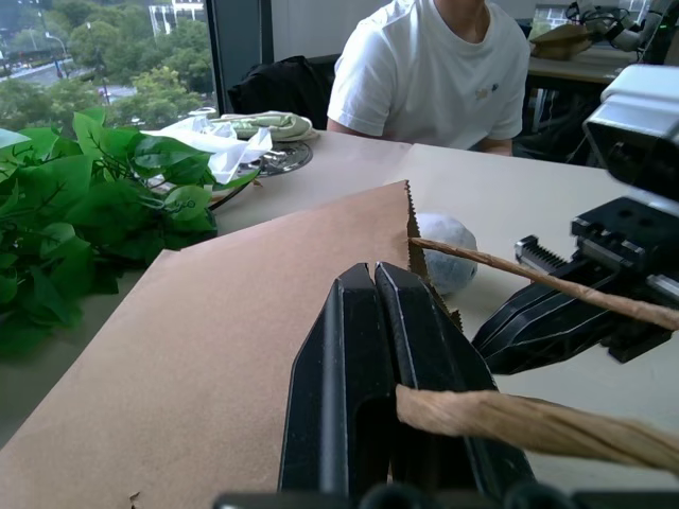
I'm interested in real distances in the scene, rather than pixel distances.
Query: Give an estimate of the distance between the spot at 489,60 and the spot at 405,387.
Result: 972 mm.
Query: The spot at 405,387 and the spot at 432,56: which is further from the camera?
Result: The spot at 432,56.
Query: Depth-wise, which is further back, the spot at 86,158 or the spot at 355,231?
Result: The spot at 86,158.
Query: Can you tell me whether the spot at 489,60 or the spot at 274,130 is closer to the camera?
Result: The spot at 274,130.
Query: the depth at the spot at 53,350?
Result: 316 mm.
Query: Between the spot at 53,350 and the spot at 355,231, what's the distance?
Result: 284 mm.
